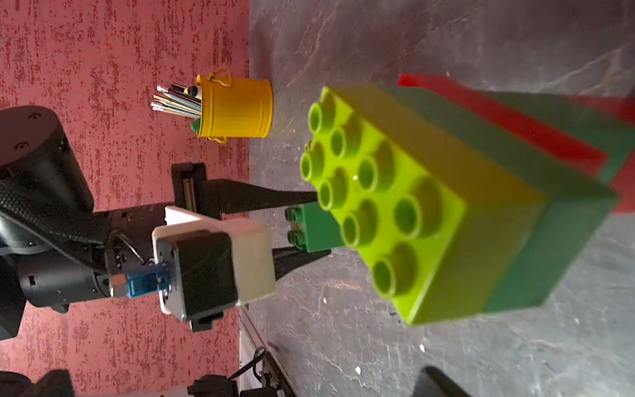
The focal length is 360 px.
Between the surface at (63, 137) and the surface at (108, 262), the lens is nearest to the surface at (63, 137).
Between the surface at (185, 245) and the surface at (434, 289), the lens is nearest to the surface at (434, 289).
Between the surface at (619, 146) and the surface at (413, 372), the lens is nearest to the surface at (619, 146).
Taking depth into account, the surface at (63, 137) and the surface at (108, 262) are 77 mm apart.
